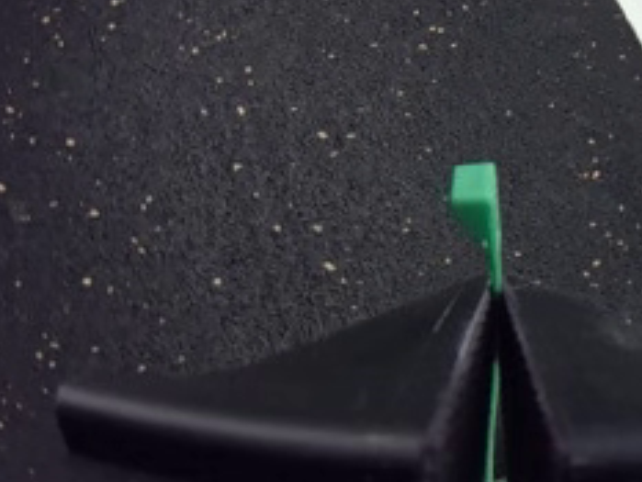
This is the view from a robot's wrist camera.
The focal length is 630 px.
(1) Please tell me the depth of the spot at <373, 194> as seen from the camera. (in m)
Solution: Looks like 0.419 meters.
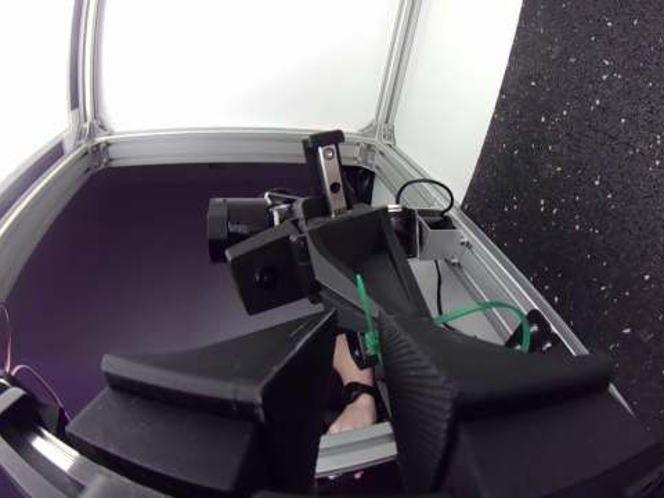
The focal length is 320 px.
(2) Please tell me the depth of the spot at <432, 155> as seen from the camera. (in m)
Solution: Looks like 0.577 meters.
